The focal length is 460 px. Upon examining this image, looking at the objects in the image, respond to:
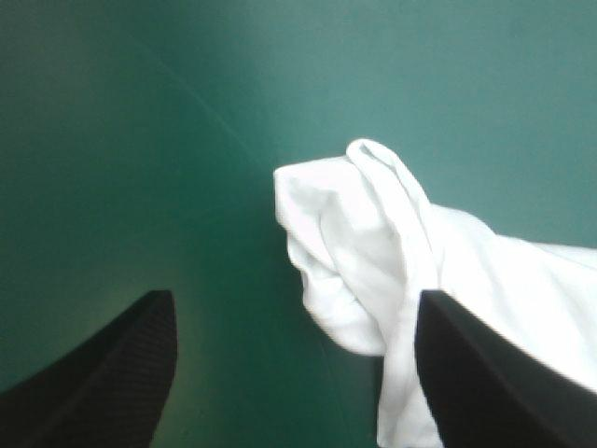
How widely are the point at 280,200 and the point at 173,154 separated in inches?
2.73

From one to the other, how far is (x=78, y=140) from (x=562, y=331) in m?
0.263

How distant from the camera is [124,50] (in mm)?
242

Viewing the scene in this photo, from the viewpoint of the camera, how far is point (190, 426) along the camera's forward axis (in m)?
0.241

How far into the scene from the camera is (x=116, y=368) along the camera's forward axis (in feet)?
0.276

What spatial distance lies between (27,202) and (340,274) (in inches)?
6.58

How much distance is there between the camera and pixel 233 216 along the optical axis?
240 millimetres

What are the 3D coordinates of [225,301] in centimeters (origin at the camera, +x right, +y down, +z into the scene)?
(-3.6, 5.2, 24.0)

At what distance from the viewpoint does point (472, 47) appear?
235 mm

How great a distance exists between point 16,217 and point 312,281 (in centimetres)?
15.9

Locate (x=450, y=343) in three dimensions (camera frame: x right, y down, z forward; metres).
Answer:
(0.032, 0.030, 0.097)

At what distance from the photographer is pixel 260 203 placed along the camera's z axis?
0.240m

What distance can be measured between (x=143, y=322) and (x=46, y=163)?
0.597 feet

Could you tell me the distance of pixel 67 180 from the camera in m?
0.243

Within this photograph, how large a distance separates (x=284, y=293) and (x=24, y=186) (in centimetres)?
14.7

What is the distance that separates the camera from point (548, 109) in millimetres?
233

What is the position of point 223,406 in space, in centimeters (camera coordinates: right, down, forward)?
(-3.7, 10.6, 24.0)

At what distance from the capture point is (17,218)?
0.244m
